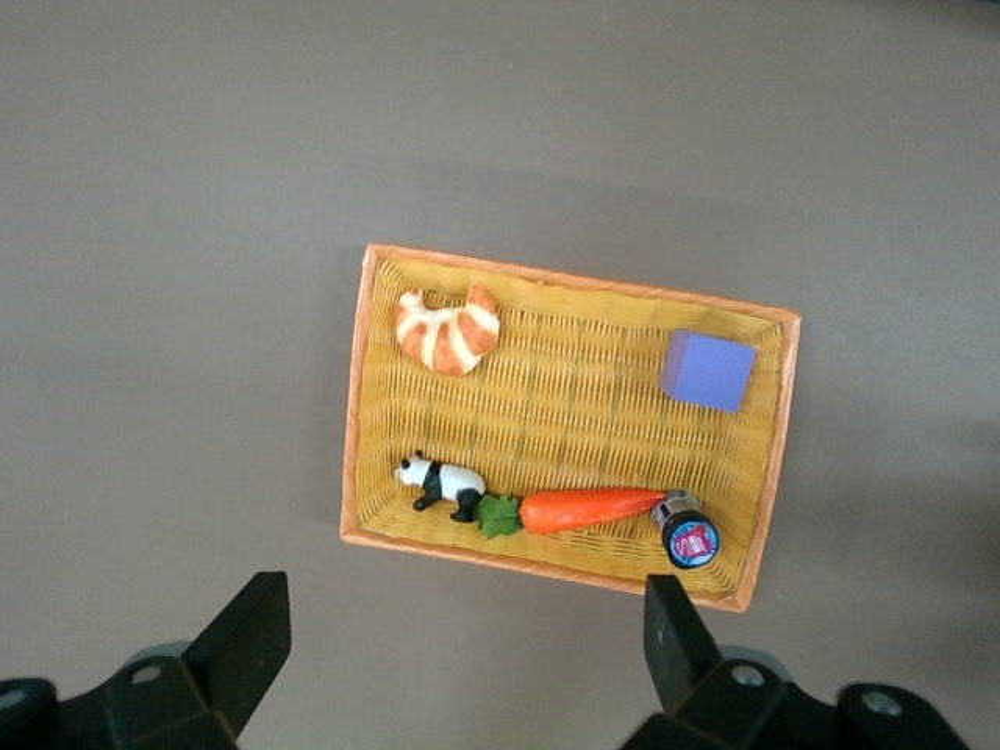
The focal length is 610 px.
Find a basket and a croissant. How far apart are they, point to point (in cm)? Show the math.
Basket: pixel (564, 407), depth ~ 61.3 cm
Croissant: pixel (449, 339), depth ~ 56.6 cm
Gap across the image ~ 13.0 cm
Depth gap = 61.3 - 56.6 = 4.7 cm
Distance = sqrt(gap across the image**2 + depth gap**2) = sqrt(13.0**2 + 4.7**2) = 13.8 cm
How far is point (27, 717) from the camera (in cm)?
9.3
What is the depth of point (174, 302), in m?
0.633
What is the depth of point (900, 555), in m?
0.613
